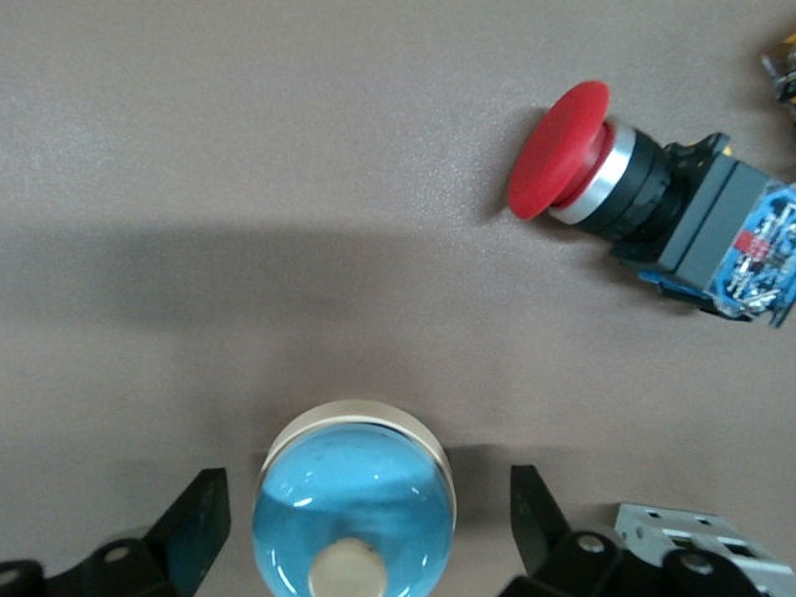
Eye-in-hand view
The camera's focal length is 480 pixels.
(1) The gripper tips — how far from the blue bell at (353, 513)?
Solution: Around 40mm
